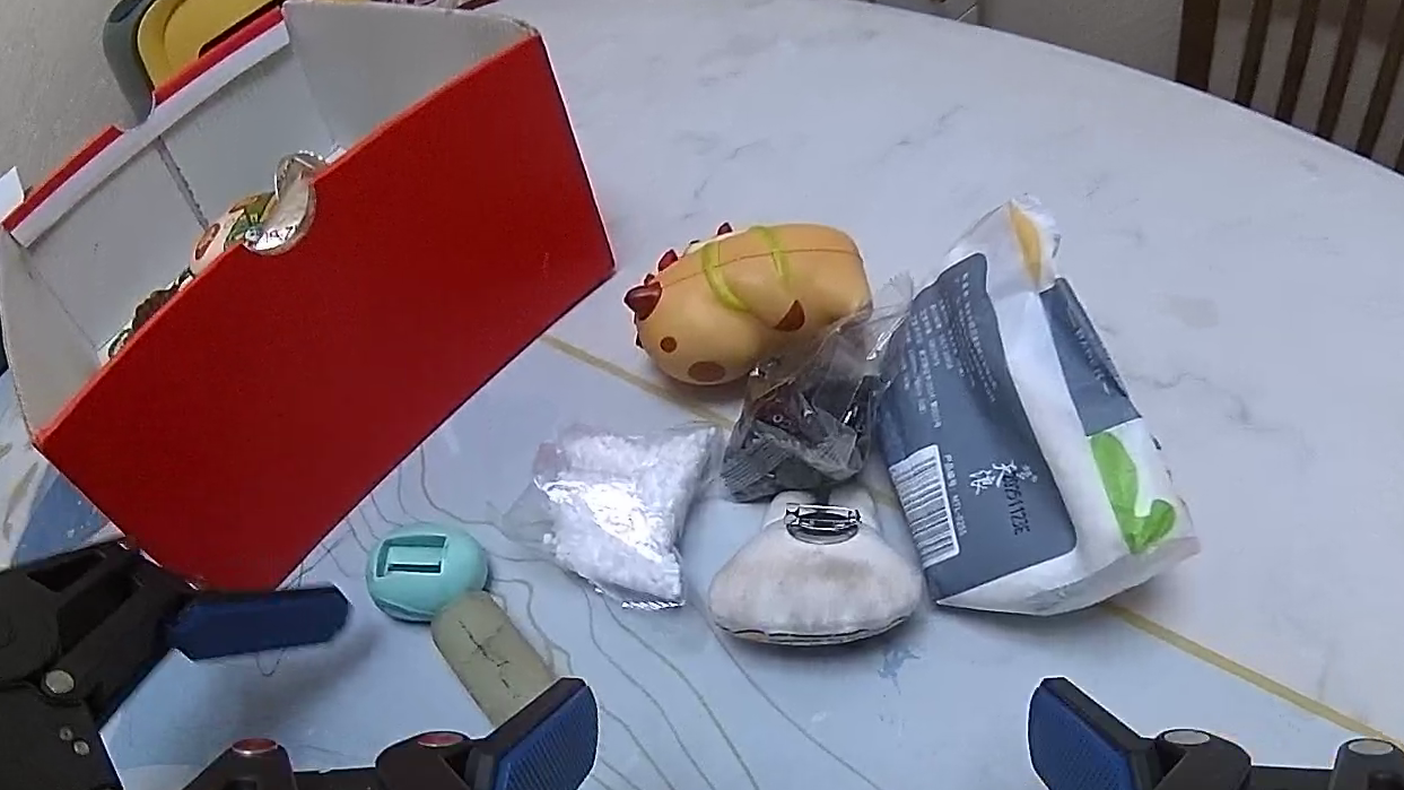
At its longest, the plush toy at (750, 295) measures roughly 7.3 cm.
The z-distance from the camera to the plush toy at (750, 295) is 24.8 cm.
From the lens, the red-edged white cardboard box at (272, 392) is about 22.2 cm away.
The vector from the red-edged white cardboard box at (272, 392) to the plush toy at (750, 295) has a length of 15.3 cm.
